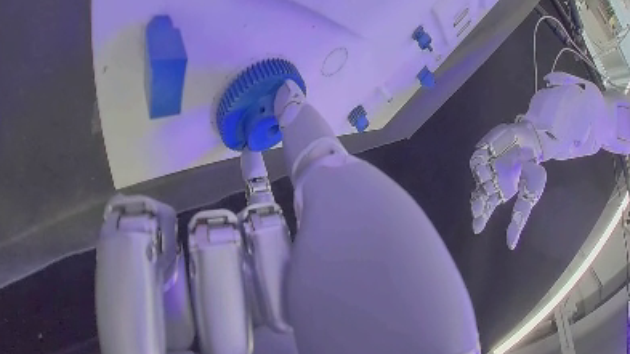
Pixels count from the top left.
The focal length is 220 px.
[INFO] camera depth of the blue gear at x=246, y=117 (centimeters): 11.8
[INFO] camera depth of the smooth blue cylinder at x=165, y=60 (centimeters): 5.2
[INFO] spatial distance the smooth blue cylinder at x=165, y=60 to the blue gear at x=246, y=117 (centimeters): 6.6
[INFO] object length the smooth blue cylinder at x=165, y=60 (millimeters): 30
